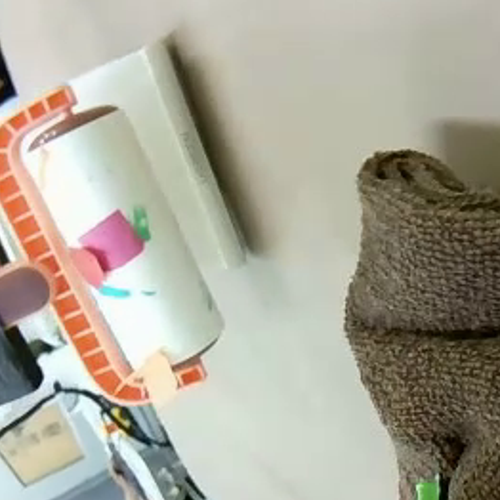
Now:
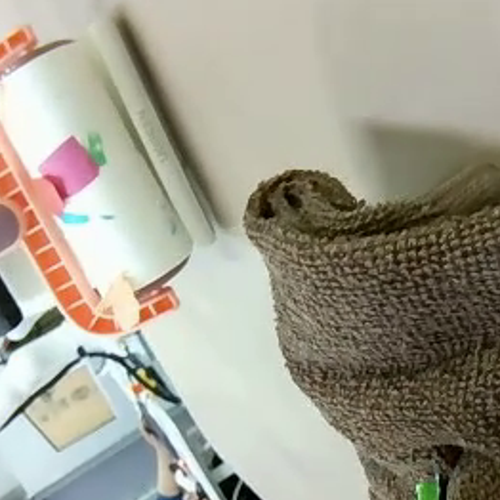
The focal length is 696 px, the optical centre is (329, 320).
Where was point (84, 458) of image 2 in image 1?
[50, 496]
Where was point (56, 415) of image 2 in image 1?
[25, 449]
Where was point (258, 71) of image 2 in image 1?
[324, 98]
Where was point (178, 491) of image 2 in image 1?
out of view
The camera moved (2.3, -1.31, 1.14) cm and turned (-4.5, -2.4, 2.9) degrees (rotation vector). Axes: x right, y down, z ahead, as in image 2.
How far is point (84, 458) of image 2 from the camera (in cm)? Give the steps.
Match in image 1: (50, 496)
Lens distortion: too large to triangulate
Depth: about 552.3 cm
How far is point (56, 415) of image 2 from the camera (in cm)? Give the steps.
Match in image 1: (25, 449)
Lens distortion: too large to triangulate
Depth: about 278.3 cm
